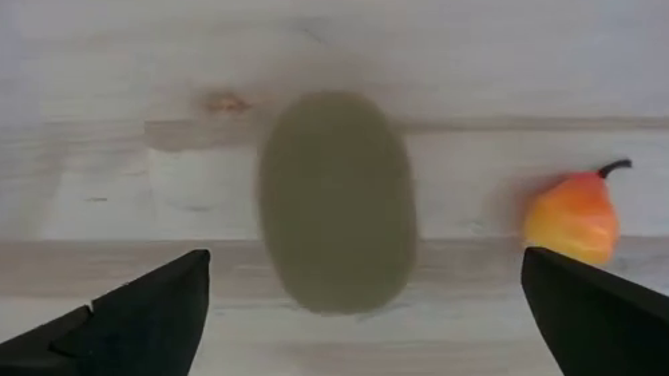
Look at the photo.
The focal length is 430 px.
Pixel (x=66, y=324) and the brown-green oval fruit near (x=337, y=204) are 4.3 inches apart.
Pixel (x=178, y=18) lies at roughly 5.9 inches from the camera.
The actual distance between pixel (x=419, y=361) and the tiny orange pear near (x=571, y=216) is close to 3.5 inches.
The tiny orange pear near (x=571, y=216) and pixel (x=419, y=361) differ in depth, and the closer of them is the tiny orange pear near (x=571, y=216).
Out of pixel (x=143, y=24) and pixel (x=491, y=316), the one further from the camera is pixel (x=491, y=316).
